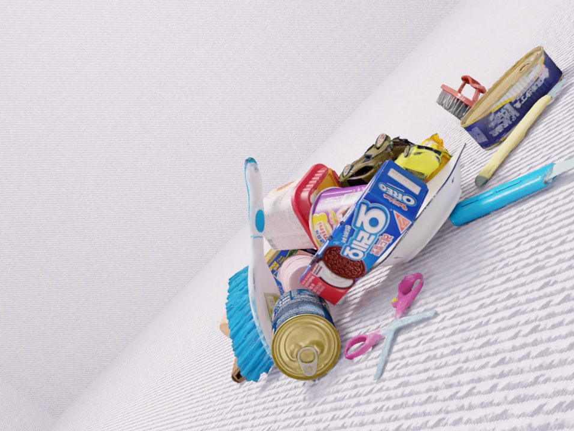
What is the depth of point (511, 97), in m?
0.710
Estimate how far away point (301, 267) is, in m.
0.764
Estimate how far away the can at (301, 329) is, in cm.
64.4
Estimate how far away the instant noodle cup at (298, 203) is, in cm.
85.1
